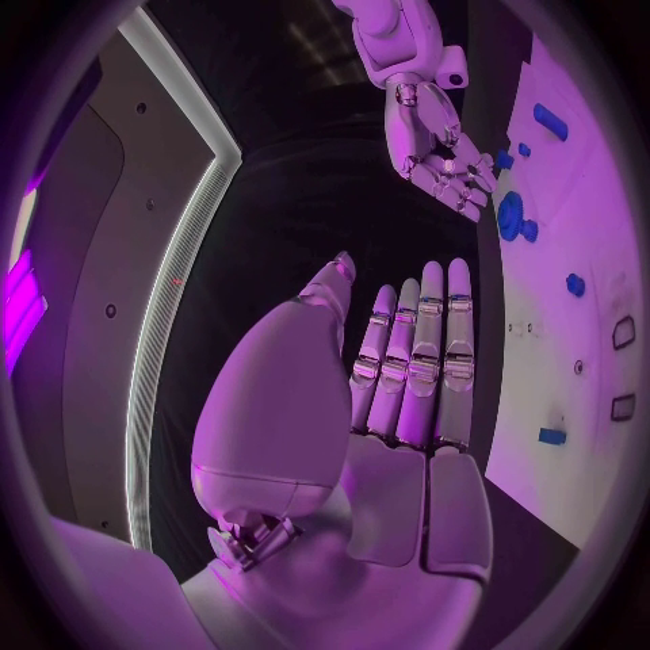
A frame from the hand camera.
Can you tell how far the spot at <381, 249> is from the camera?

Approx. 66.9 centimetres

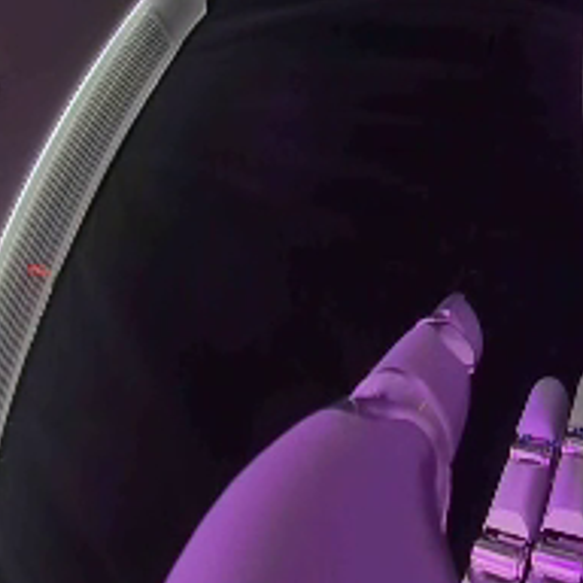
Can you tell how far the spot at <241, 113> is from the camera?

Approx. 112.6 centimetres

